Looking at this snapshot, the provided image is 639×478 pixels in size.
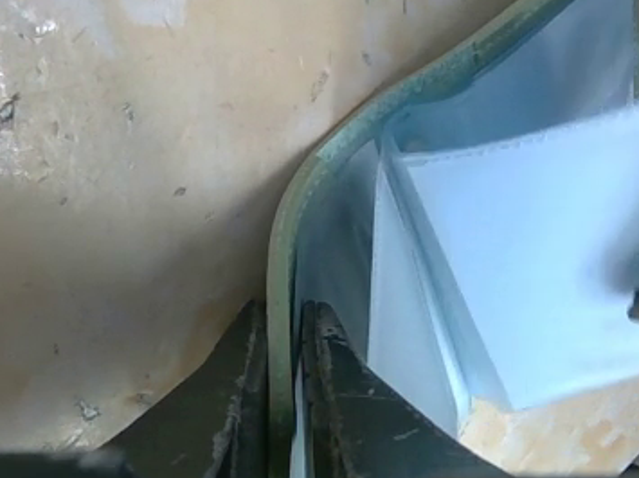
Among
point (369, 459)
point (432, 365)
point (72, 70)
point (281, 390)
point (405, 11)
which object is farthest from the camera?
point (432, 365)

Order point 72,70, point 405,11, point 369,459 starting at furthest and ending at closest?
point 405,11, point 72,70, point 369,459

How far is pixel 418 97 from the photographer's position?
0.526 feet

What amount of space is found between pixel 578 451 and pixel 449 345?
146 mm

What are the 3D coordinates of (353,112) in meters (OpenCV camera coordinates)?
(0.007, -0.025, 0.154)

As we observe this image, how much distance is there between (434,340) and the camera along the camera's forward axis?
183mm

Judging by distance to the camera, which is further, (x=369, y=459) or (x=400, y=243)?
(x=400, y=243)

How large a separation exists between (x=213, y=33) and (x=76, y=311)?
50 mm

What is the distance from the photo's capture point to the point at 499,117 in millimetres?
175

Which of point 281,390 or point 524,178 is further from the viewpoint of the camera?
point 524,178

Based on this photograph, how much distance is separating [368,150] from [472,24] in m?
0.042

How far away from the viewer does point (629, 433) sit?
13.54 inches

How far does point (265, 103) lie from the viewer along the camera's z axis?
0.137 metres

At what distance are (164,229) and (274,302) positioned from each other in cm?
2.3

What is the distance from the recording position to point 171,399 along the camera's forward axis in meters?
0.098

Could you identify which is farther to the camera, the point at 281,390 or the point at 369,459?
the point at 281,390

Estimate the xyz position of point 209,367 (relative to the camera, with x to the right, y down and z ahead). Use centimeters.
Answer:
(-1.6, 1.8, 11.1)

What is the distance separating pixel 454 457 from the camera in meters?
0.082

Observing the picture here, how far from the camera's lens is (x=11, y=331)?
0.116 metres

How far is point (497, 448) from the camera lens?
0.081 meters

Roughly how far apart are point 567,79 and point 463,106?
0.034 metres

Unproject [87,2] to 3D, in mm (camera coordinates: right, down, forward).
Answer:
(-33, -34, 108)

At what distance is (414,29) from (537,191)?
41 mm
